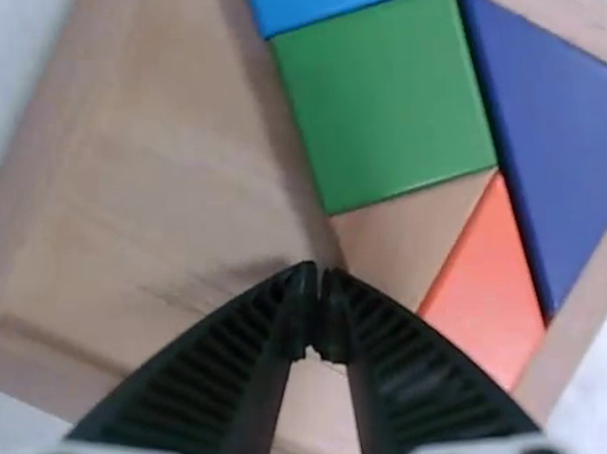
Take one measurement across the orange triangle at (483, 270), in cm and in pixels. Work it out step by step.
Physical span: about 2.1 cm
Endpoints: (451, 252), (538, 302)
Apparent span = sqrt((538 - 451)^2 + (302 - 252)^2) = 100 px
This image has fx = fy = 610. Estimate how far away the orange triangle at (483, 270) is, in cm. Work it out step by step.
Distance from the camera = focal length * physical span / apparent span = 610 * 2.1 / 100 = 12.8 cm
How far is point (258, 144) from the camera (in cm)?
12.6
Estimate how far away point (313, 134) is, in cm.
11.9
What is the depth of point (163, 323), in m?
0.130
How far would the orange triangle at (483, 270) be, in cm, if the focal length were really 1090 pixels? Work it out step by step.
Distance from the camera = focal length * physical span / apparent span = 1090 * 2.1 / 100 = 22.9 cm
